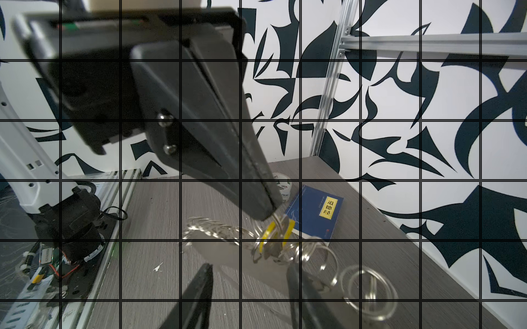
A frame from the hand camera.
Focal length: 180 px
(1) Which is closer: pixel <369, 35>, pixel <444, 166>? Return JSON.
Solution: {"result": "pixel <444, 166>"}
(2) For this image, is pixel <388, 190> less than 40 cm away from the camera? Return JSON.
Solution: {"result": false}
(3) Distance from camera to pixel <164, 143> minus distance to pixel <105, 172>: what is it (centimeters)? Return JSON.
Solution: {"result_cm": -55.3}
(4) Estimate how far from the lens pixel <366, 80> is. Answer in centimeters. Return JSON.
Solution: {"result_cm": 58.4}
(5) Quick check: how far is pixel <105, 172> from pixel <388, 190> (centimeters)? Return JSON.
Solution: {"result_cm": 93.6}
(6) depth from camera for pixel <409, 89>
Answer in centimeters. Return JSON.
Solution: {"result_cm": 47.5}
